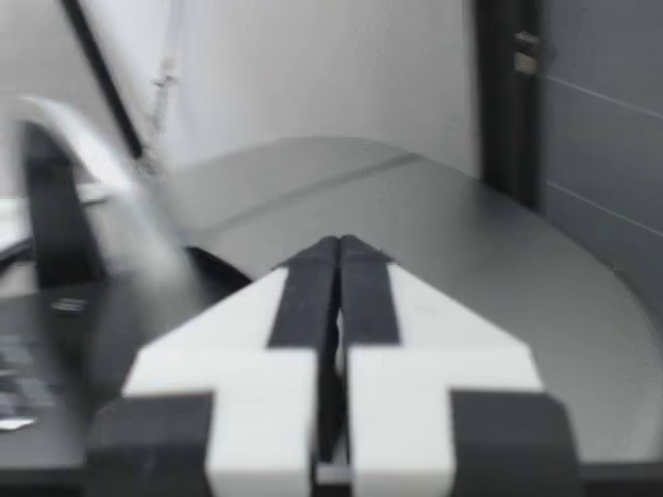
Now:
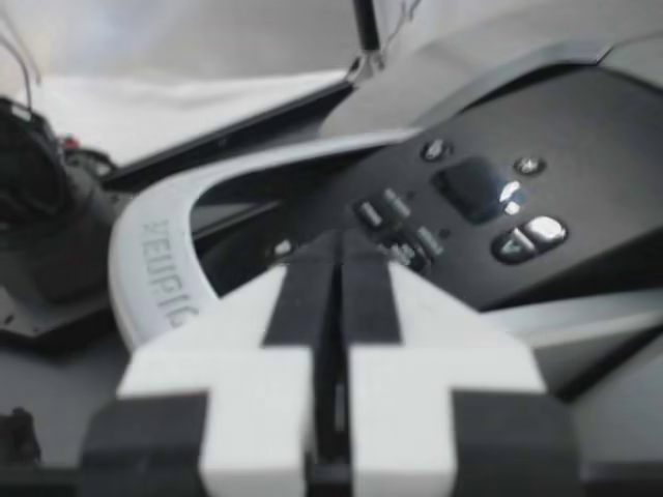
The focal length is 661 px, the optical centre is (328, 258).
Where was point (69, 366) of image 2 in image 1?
out of view
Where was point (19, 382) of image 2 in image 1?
out of view
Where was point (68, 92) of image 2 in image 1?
out of view
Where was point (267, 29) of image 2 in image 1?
hidden
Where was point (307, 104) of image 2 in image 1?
hidden
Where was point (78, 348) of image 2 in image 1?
out of view
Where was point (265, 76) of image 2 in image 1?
hidden
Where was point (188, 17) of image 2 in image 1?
out of view
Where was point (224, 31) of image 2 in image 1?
out of view
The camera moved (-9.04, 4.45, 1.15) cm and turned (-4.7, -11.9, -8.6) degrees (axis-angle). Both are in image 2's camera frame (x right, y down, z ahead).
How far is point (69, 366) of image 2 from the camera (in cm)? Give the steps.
Same point in image 1: out of view, so can't triangulate
Depth by eye ≈ 59.8 cm
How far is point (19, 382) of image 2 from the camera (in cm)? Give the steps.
Same point in image 1: out of view, so can't triangulate
Depth by eye ≈ 59.4 cm
